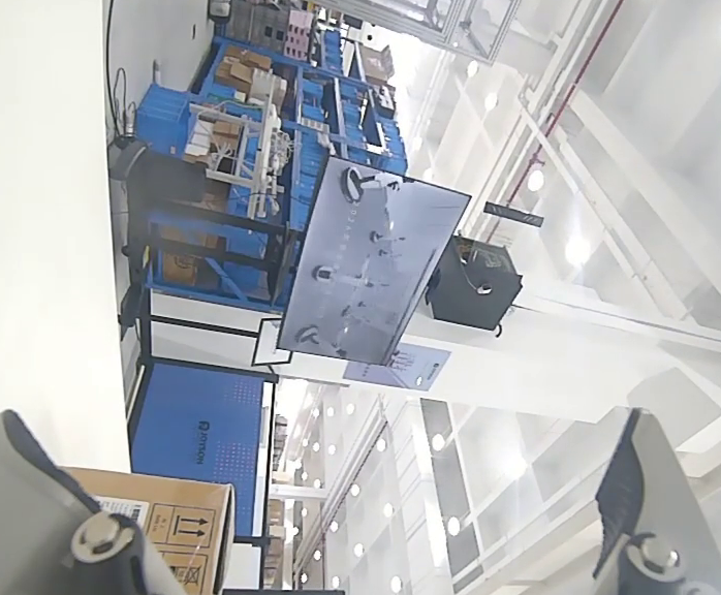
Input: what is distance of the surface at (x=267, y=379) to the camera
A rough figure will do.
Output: Around 4.3m.
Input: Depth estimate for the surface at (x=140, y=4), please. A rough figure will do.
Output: Around 2.9m.
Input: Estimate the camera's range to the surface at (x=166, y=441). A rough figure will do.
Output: Around 3.6m.
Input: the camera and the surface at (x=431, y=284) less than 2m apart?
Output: No.
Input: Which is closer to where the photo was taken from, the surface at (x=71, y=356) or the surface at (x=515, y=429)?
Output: The surface at (x=71, y=356).
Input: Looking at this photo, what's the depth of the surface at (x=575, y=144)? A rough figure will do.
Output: Around 5.7m.
